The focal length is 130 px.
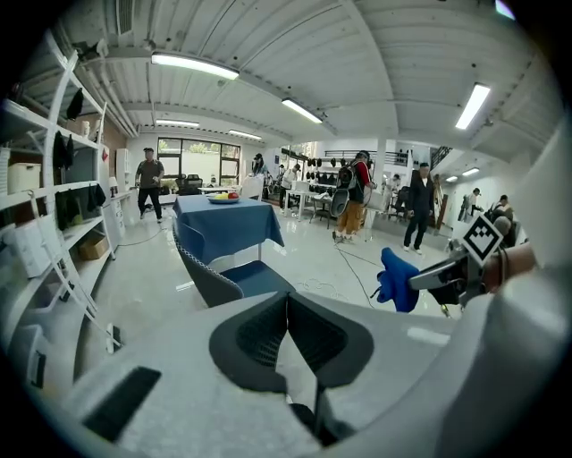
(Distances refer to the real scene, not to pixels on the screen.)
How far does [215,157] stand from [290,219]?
437.7 cm

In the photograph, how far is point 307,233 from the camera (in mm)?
2616

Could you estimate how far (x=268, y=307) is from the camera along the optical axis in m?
0.081

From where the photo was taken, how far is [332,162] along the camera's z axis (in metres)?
3.691

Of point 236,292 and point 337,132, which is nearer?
point 236,292

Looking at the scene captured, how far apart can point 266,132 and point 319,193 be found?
9.953 ft

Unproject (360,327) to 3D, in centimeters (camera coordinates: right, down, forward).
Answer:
(3.8, 5.1, 5.4)

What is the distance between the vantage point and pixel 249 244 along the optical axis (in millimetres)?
975

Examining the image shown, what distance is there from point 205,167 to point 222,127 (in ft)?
5.815

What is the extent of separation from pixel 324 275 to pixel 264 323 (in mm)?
1518

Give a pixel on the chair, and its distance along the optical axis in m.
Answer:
(233, 275), 0.727 m

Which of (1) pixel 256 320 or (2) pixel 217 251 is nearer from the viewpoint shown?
(1) pixel 256 320

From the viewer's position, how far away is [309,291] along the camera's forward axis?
3.919ft

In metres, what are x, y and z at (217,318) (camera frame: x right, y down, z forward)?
(-0.039, 0.053, 0.064)

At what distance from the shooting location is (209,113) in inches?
109.55

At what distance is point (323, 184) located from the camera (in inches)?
153.59

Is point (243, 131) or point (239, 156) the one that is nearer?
point (243, 131)

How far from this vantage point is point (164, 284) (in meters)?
1.020
